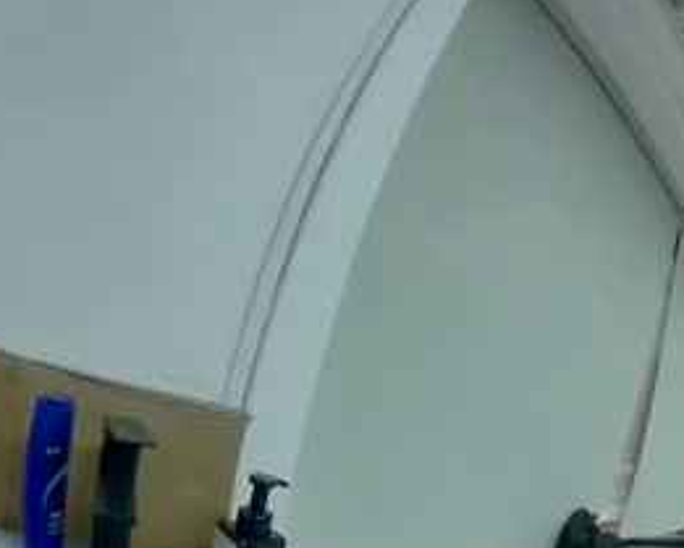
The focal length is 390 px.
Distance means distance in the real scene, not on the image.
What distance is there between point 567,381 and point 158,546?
4.136 feet

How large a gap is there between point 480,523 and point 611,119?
168.7cm

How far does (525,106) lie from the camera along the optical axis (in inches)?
46.97

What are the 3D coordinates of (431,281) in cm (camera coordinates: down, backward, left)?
(1.4, -96.4, -20.9)

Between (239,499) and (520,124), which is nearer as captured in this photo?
(239,499)

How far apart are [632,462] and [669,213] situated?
1.386m

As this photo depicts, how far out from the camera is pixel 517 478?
1.043 m

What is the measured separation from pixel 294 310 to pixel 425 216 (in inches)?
18.81

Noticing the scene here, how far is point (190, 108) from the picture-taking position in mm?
624

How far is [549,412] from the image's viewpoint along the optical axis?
3.702ft

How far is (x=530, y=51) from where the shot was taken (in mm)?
1228

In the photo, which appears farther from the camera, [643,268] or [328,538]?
[643,268]

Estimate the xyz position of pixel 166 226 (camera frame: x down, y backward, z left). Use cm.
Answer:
(-7.1, -59.5, 24.2)

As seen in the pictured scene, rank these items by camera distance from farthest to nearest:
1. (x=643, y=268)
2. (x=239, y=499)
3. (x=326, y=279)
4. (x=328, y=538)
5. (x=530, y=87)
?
(x=643, y=268) > (x=530, y=87) > (x=328, y=538) > (x=326, y=279) > (x=239, y=499)

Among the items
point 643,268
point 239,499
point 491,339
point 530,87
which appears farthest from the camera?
point 643,268

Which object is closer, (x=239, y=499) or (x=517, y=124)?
(x=239, y=499)

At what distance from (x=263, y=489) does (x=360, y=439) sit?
16.20 inches

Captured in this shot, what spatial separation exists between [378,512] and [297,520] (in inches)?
8.01

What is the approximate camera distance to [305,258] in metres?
0.645

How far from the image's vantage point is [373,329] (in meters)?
0.878

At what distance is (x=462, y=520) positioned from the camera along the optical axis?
92.9 cm

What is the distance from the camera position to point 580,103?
1.342m

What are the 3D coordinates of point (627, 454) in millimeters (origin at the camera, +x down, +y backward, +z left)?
(809, -1382, -1309)
